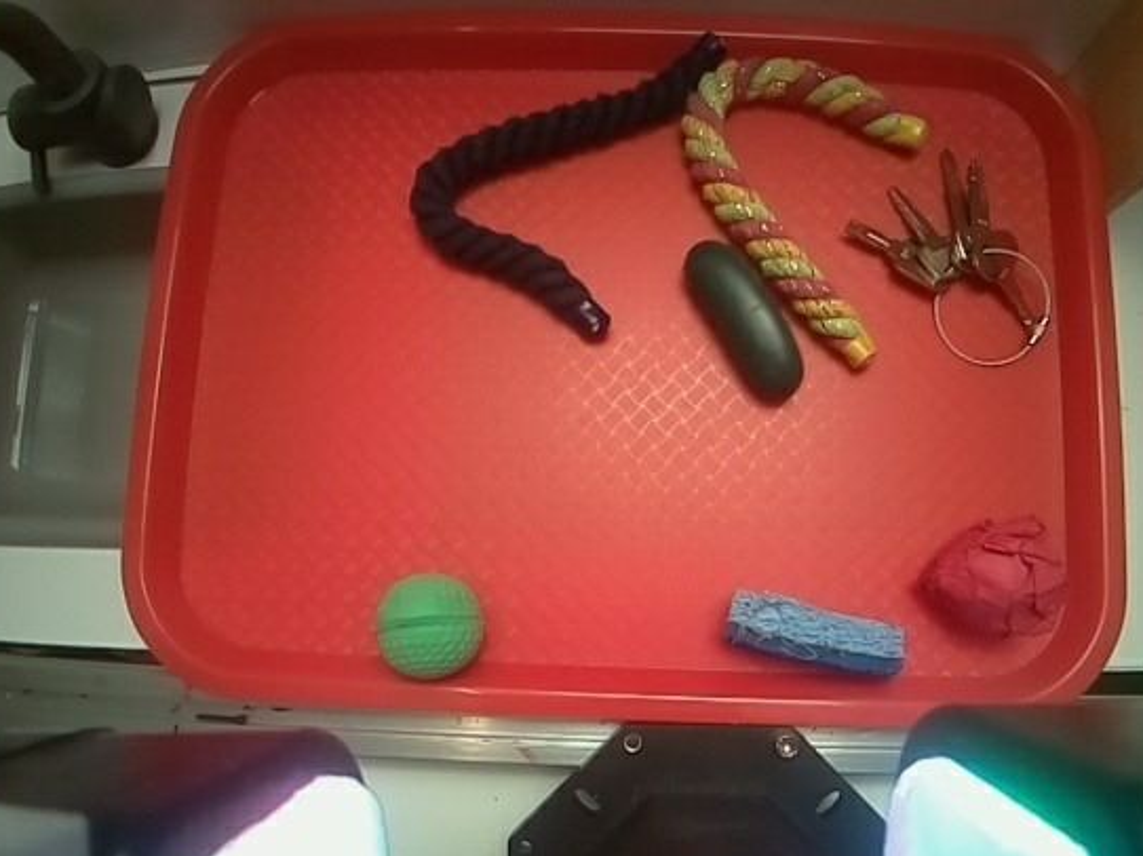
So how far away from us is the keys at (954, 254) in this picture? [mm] 286
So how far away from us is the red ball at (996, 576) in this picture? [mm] 255
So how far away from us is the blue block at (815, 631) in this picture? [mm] 257
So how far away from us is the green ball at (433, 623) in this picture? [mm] 251
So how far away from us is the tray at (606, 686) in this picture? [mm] 266
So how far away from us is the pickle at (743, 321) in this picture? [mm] 275
